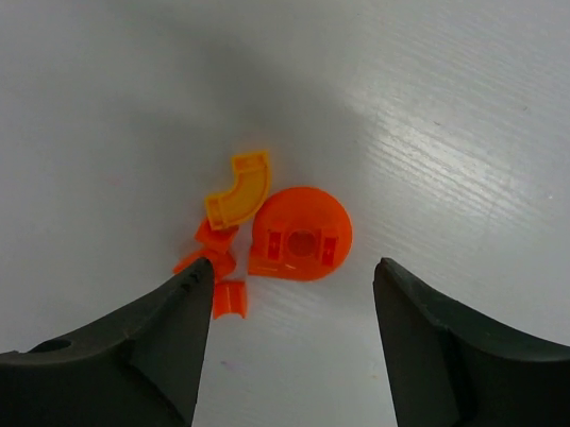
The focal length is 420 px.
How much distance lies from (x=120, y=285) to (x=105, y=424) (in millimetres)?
154

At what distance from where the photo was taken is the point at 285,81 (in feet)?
0.593

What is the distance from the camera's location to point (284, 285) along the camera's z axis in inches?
8.19

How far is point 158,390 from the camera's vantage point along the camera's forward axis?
91 millimetres

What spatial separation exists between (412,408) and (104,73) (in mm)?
176

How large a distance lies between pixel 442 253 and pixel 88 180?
172 mm

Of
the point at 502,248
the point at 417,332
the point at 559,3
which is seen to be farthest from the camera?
the point at 502,248

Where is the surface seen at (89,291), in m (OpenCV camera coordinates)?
(-0.099, 0.039, 0.214)

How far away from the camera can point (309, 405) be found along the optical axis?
0.743 ft

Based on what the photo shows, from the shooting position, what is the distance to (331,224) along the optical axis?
19.0 cm

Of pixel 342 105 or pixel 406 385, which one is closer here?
pixel 406 385

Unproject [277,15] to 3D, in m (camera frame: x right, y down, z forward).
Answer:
(-0.003, -0.084, 0.174)

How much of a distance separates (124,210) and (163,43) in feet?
0.260

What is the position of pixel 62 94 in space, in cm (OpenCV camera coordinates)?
(-10.0, -5.4, 18.8)

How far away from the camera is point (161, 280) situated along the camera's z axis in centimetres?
21.1

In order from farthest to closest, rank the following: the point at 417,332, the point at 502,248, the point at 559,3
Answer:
1. the point at 502,248
2. the point at 559,3
3. the point at 417,332

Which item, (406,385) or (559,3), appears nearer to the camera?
(406,385)

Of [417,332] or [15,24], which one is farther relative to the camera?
[15,24]

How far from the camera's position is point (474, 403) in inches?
2.60

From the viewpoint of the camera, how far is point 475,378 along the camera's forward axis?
65 mm

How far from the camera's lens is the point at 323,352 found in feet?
0.712

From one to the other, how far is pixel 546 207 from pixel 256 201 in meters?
0.135

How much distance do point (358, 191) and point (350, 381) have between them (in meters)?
0.103
